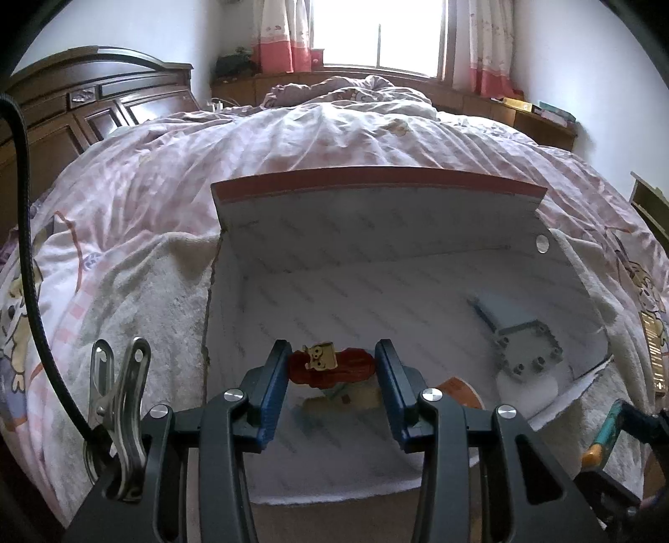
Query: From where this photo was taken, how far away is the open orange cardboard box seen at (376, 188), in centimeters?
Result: The depth is 16.0cm.
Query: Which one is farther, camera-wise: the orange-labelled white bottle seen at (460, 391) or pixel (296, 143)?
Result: It would be pixel (296, 143).
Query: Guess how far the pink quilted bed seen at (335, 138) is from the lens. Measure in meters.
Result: Approximately 0.369m.
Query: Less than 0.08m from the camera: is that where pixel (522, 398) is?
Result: no
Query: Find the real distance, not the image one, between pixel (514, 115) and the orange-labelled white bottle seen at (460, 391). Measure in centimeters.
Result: That's roughly 261.7cm.
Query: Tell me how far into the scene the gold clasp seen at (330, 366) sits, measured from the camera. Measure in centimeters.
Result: Close to 10.7cm.
